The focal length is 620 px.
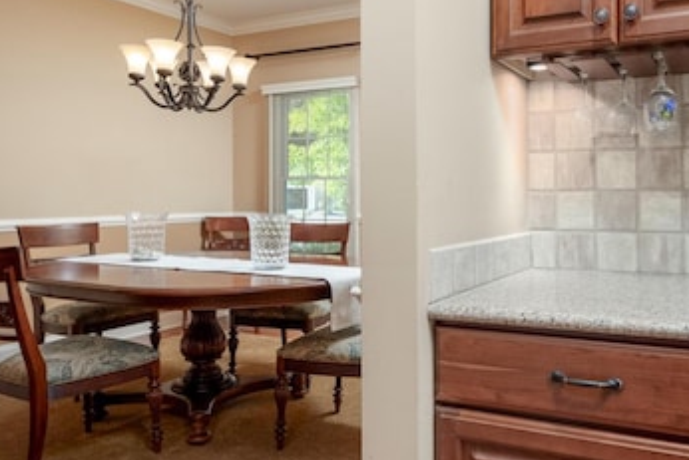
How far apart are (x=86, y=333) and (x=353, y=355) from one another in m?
1.51

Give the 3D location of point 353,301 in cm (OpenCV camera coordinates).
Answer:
(5, 31, 278)

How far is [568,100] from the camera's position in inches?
66.2

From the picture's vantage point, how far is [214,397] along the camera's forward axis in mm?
3098

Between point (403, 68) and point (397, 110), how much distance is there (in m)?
0.08

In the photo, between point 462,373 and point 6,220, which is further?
point 6,220

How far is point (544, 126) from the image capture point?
1.72 metres

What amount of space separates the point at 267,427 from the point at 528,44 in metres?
2.26

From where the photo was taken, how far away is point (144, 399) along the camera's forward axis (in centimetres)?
325

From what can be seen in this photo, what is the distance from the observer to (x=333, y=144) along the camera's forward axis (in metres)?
5.02

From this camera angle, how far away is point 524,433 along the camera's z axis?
3.79 feet

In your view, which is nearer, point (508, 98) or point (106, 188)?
point (508, 98)

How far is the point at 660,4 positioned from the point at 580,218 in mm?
637

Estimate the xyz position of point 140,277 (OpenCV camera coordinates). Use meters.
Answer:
(-0.85, 0.20, 2.83)

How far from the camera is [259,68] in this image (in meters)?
5.41

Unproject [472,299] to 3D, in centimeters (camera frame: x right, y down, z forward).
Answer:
(27, 15, 128)

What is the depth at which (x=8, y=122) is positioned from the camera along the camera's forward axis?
13.7ft

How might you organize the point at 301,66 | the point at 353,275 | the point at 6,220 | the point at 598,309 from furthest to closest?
the point at 301,66 > the point at 6,220 > the point at 353,275 > the point at 598,309

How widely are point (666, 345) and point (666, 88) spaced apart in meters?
0.72

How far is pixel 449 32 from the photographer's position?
1278 mm

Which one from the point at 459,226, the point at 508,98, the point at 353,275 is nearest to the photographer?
the point at 459,226

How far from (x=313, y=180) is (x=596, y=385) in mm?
4210

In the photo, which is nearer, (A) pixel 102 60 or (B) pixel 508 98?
(B) pixel 508 98
